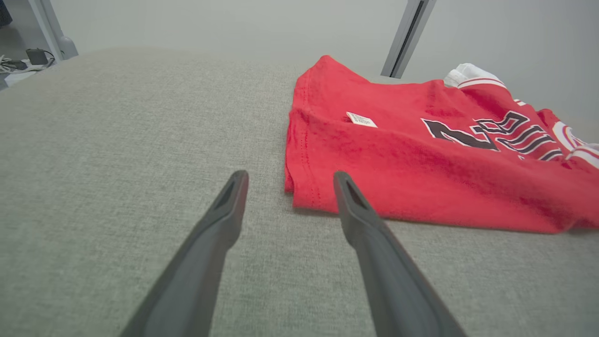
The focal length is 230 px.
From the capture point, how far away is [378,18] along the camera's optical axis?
0.59 m

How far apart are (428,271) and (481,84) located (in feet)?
1.01

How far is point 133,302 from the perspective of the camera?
0.11m

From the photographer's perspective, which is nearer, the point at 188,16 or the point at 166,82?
the point at 166,82

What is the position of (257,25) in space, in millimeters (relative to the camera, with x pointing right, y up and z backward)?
(-114, 372, -625)

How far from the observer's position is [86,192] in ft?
0.48

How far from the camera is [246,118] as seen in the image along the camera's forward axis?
226 millimetres

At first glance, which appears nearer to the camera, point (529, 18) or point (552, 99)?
point (529, 18)

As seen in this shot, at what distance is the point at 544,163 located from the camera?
0.20 metres

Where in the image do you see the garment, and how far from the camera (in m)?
(421, 172), 0.179 m

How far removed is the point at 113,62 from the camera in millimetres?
305

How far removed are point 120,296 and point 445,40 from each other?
31.97 inches

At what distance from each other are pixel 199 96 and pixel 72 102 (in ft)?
0.40

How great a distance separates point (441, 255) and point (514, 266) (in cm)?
5.3

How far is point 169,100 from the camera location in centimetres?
23.5

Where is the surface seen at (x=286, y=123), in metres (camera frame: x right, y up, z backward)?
(-0.012, 0.037, -0.228)

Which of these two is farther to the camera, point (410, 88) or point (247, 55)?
point (247, 55)

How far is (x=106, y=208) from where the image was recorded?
141mm
